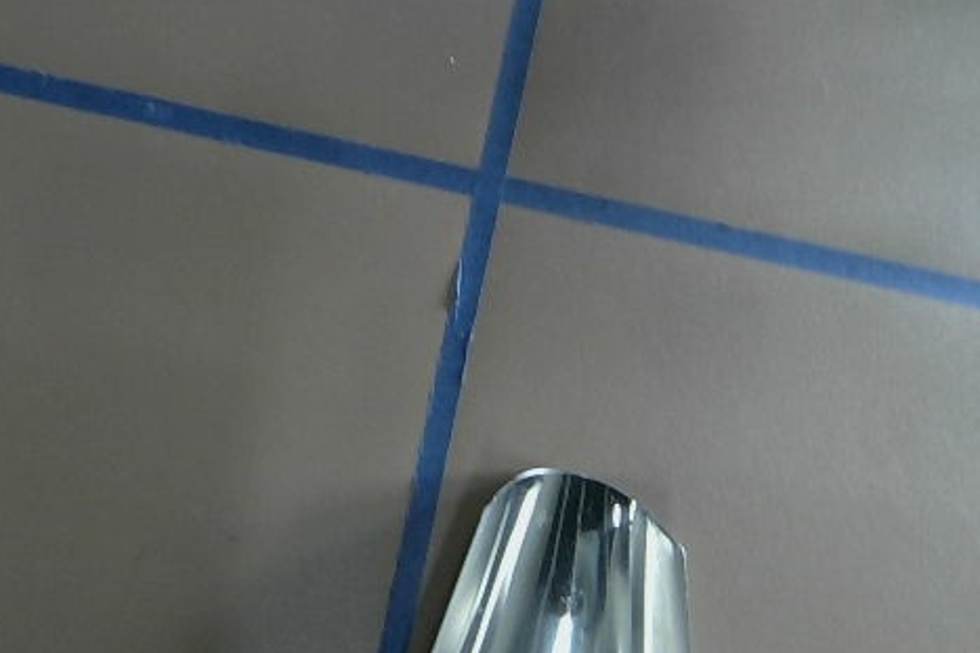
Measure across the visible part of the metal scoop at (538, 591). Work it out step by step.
Physical span: about 8.3 cm
Endpoints: (454, 591), (685, 591)
Span in pixels = 685 - 454 = 231 px
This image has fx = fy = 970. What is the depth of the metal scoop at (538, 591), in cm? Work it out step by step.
Distance from the camera = focal length * physical span / span in pixels = 970 * 8.3 / 231 = 34.9 cm
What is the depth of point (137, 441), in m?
0.34
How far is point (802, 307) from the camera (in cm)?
35.5
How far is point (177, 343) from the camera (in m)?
0.34
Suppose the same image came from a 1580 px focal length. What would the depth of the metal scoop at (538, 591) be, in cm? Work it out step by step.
Distance from the camera = focal length * physical span / span in pixels = 1580 * 8.3 / 231 = 56.8 cm
